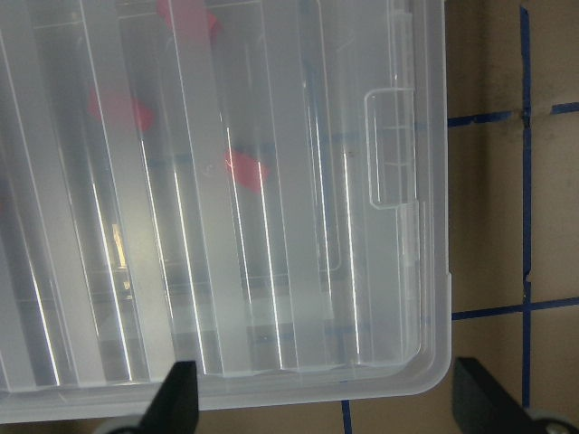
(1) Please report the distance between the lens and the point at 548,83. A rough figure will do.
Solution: 47 centimetres.
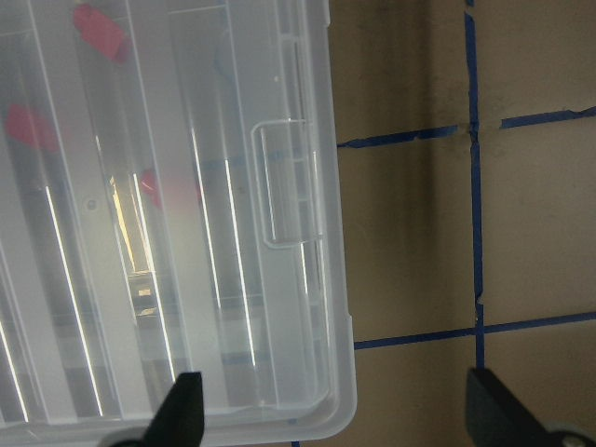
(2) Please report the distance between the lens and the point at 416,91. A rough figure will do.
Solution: 45 centimetres.
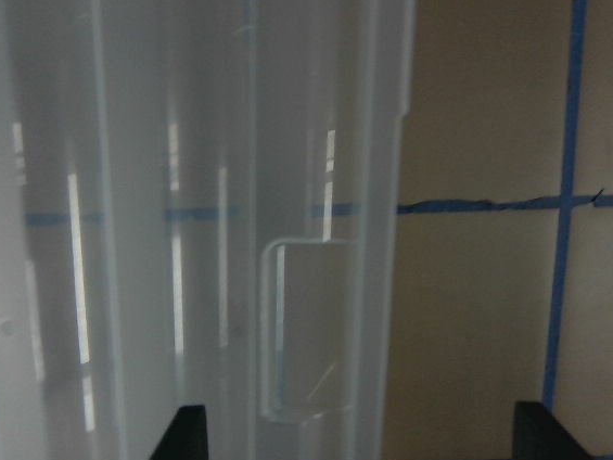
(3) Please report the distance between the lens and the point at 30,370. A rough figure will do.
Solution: 41 centimetres.
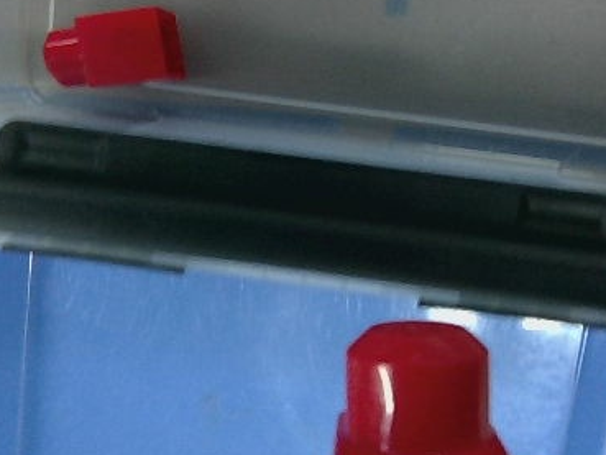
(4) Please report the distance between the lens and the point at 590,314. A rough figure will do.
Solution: 19 centimetres.
